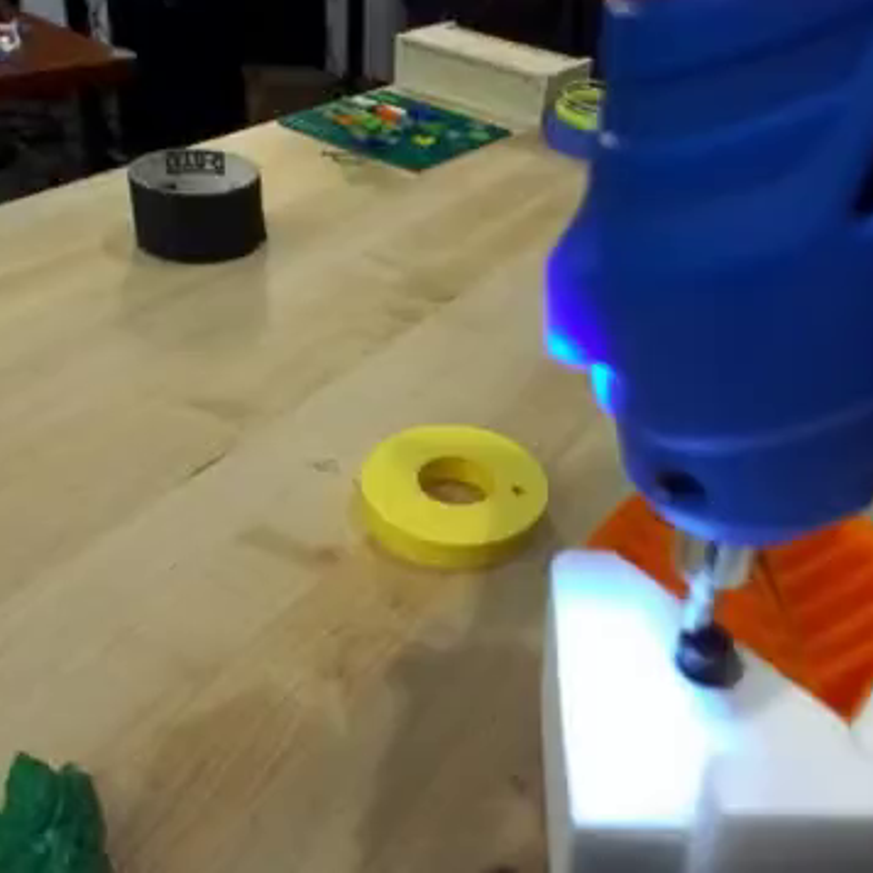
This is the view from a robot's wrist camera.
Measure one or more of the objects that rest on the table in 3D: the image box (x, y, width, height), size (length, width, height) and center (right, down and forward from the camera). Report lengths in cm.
- yellow ring: [359, 425, 189, 145]; [8.3, 8.2, 1.7]; [0.7, 3.1, 42.2] cm

